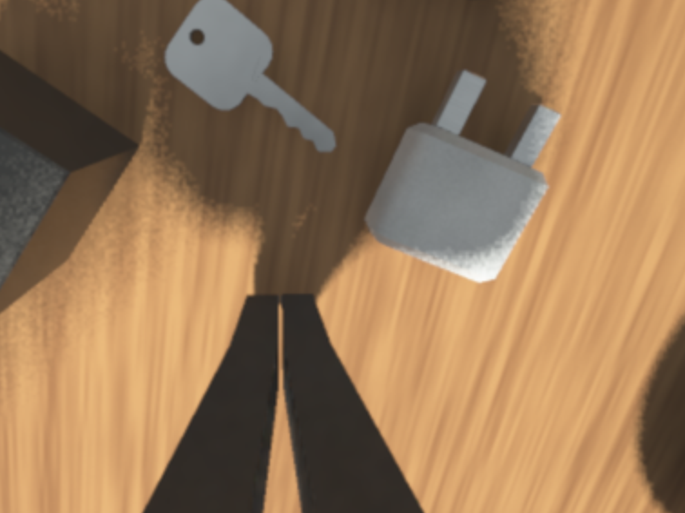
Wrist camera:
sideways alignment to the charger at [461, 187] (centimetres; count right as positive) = 4.5
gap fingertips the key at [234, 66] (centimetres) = 6.9
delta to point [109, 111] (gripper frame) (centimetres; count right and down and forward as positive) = -4.6, -5.7, 0.8
